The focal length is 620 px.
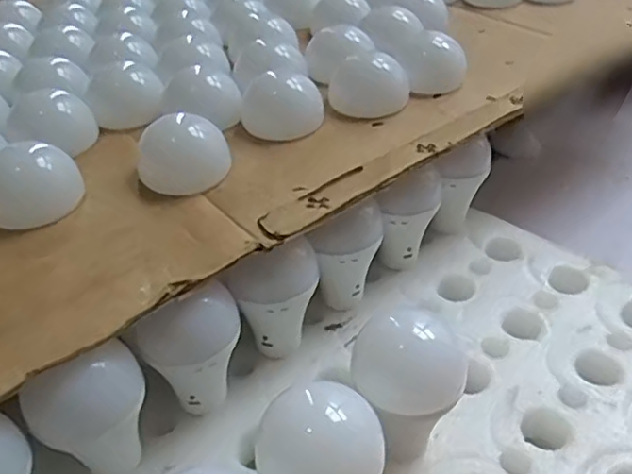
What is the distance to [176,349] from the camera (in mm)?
381

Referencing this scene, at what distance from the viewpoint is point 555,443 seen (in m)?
0.396

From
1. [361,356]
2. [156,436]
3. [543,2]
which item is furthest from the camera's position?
[543,2]

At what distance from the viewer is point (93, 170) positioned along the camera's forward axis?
0.457 metres

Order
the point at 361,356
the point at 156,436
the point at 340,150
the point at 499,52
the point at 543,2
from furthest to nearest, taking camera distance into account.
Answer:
1. the point at 543,2
2. the point at 499,52
3. the point at 340,150
4. the point at 156,436
5. the point at 361,356

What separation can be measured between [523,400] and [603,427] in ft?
0.166

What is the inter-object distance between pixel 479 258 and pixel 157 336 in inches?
11.64

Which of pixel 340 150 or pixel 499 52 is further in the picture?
pixel 499 52

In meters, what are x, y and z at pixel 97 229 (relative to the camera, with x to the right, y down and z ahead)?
(-0.141, -0.005, 0.398)

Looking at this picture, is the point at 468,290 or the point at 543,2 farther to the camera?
the point at 543,2

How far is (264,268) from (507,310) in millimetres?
202

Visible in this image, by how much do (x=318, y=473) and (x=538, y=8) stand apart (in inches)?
23.88

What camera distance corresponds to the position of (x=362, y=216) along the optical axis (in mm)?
468

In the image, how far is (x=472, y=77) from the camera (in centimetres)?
55.0

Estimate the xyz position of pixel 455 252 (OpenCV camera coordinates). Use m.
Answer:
(0.125, 0.014, 0.551)

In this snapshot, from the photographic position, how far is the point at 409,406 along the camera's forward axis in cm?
33.4

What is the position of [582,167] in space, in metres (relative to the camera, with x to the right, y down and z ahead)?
(0.341, -0.089, 0.787)

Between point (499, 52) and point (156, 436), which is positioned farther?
point (499, 52)

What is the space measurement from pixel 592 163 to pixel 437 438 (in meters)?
0.526

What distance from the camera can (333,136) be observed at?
483mm

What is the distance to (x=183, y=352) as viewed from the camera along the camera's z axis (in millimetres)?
382

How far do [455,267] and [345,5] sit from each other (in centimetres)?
29.8

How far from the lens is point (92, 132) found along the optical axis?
0.495m
